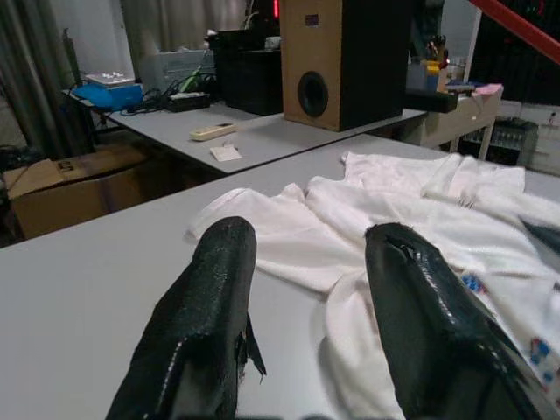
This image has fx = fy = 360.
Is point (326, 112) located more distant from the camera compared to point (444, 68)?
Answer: nope
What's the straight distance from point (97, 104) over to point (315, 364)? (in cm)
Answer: Somewhere around 116.8 centimetres.
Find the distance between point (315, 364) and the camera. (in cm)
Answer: Around 27.0 centimetres.
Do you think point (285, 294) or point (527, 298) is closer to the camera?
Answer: The closer one is point (527, 298).
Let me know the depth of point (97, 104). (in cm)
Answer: About 114.4 centimetres.
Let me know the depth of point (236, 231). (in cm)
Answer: Close to 8.8 centimetres.
